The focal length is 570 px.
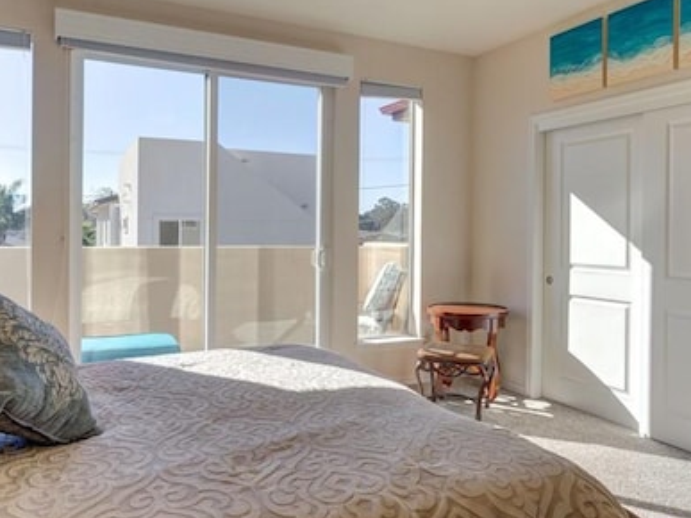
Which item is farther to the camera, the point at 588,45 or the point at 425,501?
the point at 588,45

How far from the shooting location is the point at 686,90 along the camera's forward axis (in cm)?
301

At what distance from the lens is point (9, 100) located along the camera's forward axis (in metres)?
3.32

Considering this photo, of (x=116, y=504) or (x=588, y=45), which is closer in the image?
(x=116, y=504)

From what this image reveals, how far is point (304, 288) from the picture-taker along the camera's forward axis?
4.15m

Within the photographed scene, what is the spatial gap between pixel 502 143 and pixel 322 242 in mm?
1587

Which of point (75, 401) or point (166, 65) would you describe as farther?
point (166, 65)

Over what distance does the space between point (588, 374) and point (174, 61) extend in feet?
11.1

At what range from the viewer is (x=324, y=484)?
1086mm

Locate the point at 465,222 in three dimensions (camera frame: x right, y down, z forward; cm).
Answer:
(99, -31, 465)

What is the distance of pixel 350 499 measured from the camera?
3.40ft

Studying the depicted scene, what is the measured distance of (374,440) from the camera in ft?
4.28

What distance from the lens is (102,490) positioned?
3.47ft

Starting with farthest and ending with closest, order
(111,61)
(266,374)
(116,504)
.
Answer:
(111,61), (266,374), (116,504)

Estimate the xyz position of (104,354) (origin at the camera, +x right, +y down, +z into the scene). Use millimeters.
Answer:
(-1423, 559, 3481)

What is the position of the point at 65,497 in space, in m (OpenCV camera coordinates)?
(-0.48, 0.41, 1.03)

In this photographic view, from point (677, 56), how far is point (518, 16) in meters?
1.07

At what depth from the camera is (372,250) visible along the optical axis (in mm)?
4369

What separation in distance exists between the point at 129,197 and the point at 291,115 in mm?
1240

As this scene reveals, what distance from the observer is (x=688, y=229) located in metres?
3.09

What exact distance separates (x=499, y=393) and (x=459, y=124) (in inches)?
83.8

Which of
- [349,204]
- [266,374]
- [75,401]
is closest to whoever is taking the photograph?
[75,401]

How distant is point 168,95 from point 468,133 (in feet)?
7.68
